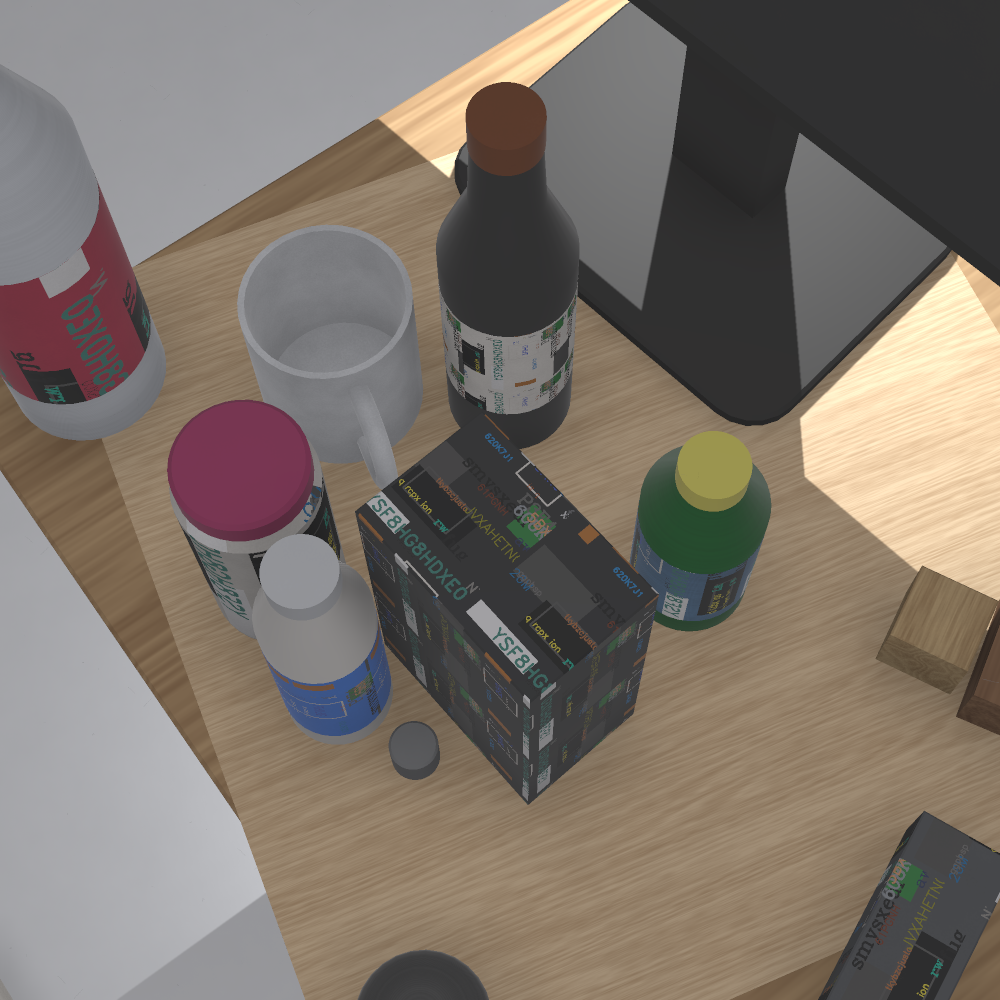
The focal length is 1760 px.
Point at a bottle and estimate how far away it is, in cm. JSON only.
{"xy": [508, 274], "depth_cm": 70.7}
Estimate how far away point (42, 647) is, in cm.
166.2
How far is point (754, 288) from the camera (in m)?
0.870
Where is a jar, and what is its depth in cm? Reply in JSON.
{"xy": [245, 496], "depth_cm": 68.9}
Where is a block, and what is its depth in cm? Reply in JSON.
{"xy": [937, 630], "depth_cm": 77.2}
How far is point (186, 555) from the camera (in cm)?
82.9
